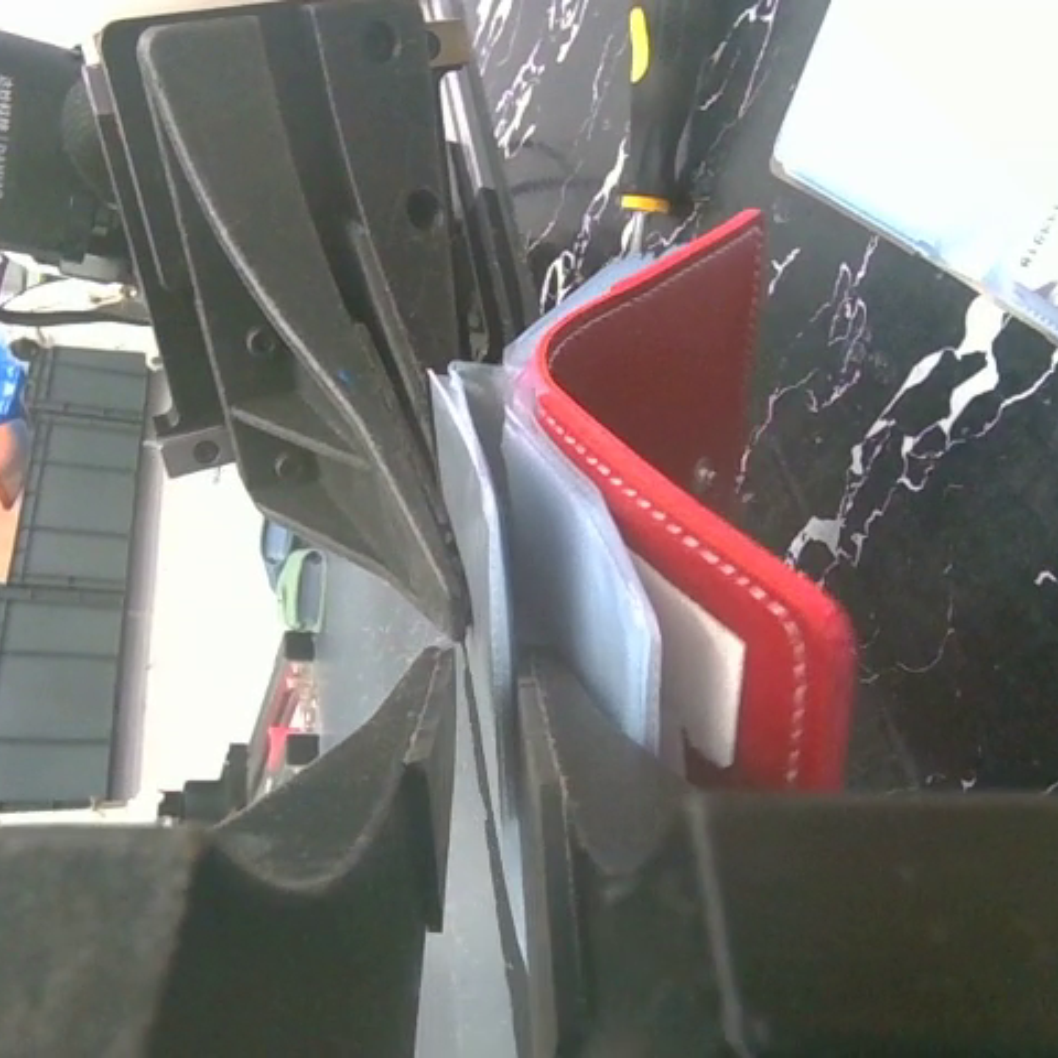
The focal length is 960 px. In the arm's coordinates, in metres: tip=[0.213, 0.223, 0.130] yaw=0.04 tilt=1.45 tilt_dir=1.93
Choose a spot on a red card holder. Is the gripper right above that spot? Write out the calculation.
Red card holder: at (642, 364)
Where the gripper would land: (1009, 698)
Error right in the picture: about 0.018 m, after correcting for the viewing angle (in raw pixels, the point is left of the landing spot)
Error up in the picture: about 0.048 m
Picture right, in the arm's axes = (cos(yaw), sin(yaw)) = (cos(0.04), sin(0.04)) = (0.999, 0.040)
Picture up, in the arm's axes = (-sin(yaw), cos(yaw)) = (-0.040, 0.999)
Move = error right * picture right + error up * picture up = 0.018 * (0.999, 0.040) + 0.048 * (-0.040, 0.999) = (0.016, 0.049) m
Goal = tip + move = (0.213, 0.223) + (0.016, 0.049) = (0.229, 0.272) m
Length of the move = sqrt(0.016^2 + 0.049^2) = 0.052 m
Lined up (within 0.02 m)? 0.052 >= 0.02, so no
